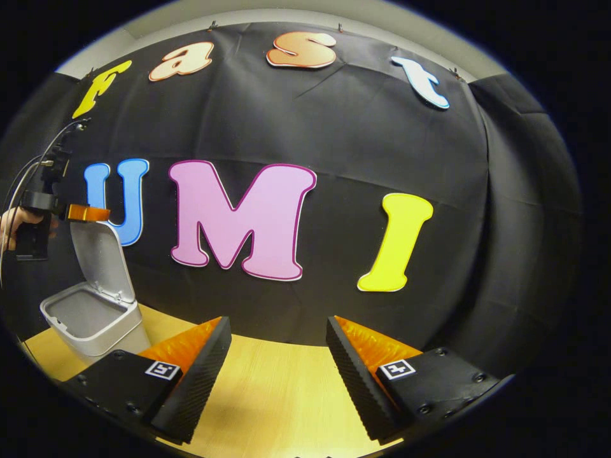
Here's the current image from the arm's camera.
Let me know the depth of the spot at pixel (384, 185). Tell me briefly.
From the viewpoint of this photo, the spot at pixel (384, 185) is 46.4 cm away.
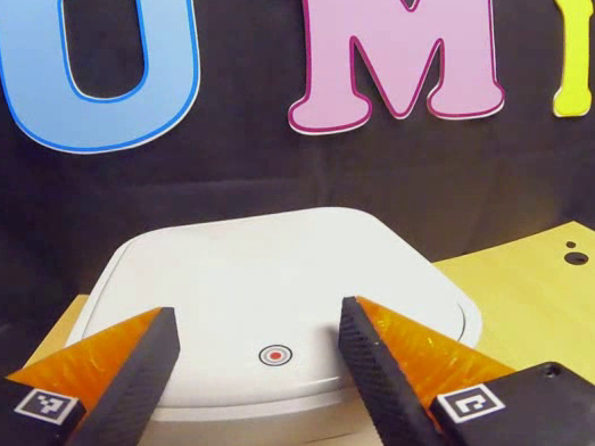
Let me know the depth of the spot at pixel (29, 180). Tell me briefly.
From the viewpoint of this photo, the spot at pixel (29, 180) is 43.8 cm away.
